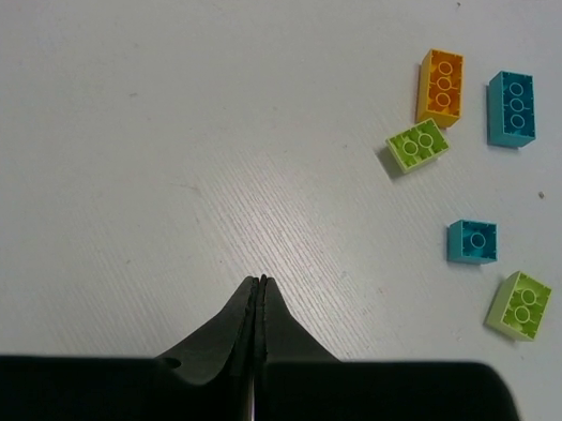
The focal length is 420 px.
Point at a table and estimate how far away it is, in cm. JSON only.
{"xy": [95, 138], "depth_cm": 34.6}
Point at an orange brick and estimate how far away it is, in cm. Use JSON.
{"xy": [441, 86], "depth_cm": 37.8}
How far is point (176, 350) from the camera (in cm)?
8.5
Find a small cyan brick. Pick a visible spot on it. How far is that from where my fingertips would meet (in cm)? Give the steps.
Where the fingertips would meet: pixel (259, 287), depth ≈ 14.9 cm
Small cyan brick: pixel (471, 241), depth ≈ 34.0 cm
Forward = object depth − fingertip depth = 34.0 − 14.9 = 19.1 cm
Right of the fingertips ≈ 16.4 cm
Down from the fingertips ≈ -1.6 cm
Straight-line distance = √(forward² + right² + down²) = √(19.1² + 16.4² + (-1.6)²) = 25.2 cm
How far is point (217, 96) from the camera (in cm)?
36.6
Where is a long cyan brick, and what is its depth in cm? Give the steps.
Location: (511, 108)
Edge pixels: (511, 72), (511, 147)
Size in the image = 147 − 72 = 75 px
True size ≈ 7.0 cm
Distance from the camera = focal length × true size ÷ size in the image = 420 × 7.0 ÷ 75 = 39.2 cm
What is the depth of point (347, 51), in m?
0.39
